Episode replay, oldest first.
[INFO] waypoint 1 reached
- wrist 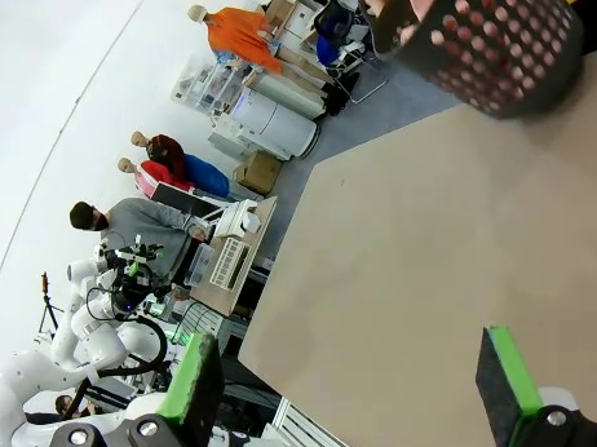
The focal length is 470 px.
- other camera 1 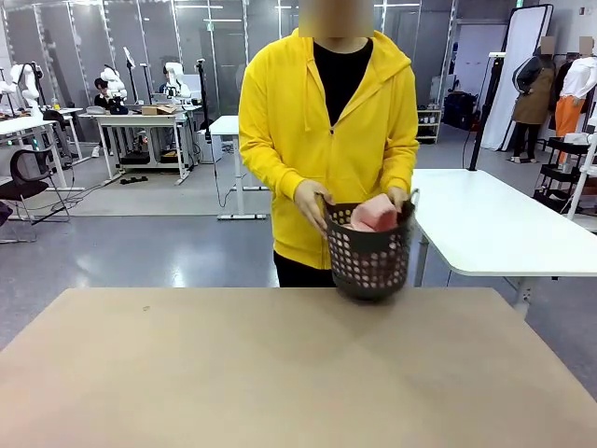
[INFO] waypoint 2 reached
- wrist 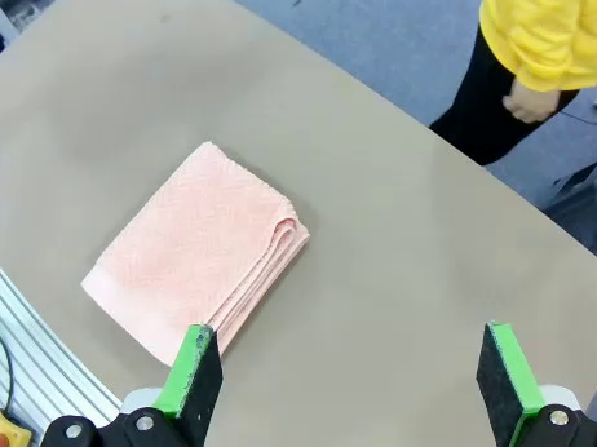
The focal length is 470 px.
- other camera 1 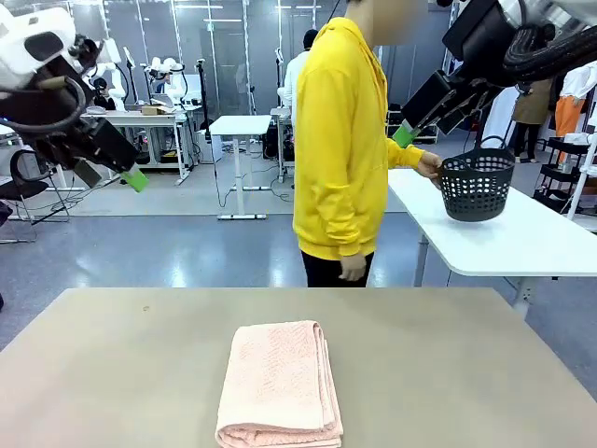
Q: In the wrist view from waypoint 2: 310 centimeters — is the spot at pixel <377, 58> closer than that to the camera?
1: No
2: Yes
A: 2
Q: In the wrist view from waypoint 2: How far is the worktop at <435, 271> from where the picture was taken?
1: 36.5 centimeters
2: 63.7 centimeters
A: 2
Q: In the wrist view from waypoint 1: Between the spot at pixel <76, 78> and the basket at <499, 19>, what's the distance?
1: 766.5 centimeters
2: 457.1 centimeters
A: 2
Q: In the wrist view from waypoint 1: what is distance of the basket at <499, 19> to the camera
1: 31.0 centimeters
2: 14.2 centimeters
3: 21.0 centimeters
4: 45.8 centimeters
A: 4
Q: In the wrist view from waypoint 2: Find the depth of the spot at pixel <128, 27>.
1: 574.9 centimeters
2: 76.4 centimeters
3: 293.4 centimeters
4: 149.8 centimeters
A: 2
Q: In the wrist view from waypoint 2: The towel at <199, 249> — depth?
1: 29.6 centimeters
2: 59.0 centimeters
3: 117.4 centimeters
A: 2
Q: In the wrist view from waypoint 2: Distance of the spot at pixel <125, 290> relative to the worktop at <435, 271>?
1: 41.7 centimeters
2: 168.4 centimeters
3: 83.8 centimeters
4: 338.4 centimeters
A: 1
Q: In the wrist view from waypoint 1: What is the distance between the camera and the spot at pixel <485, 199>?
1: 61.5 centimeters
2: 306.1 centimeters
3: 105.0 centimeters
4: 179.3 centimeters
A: 1
